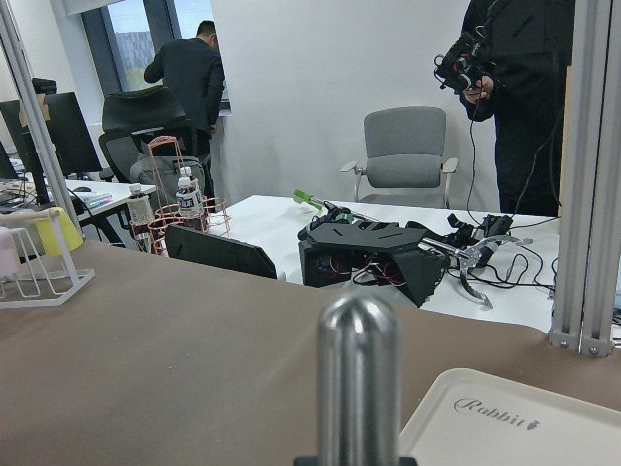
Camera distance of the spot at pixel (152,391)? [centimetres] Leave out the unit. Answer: 62.9
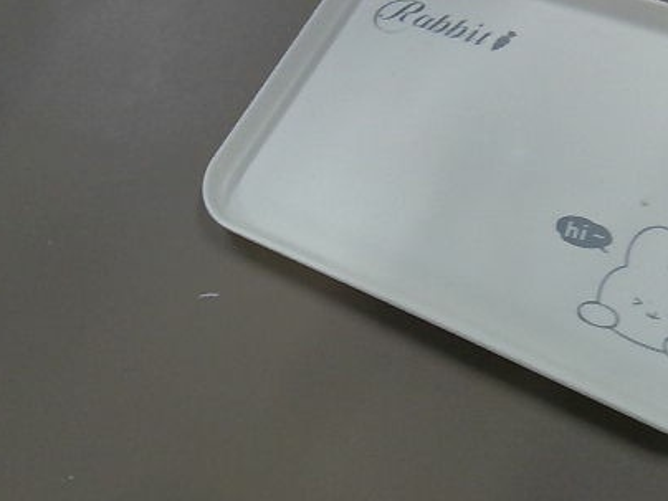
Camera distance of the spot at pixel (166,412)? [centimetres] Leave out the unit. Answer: 39.3
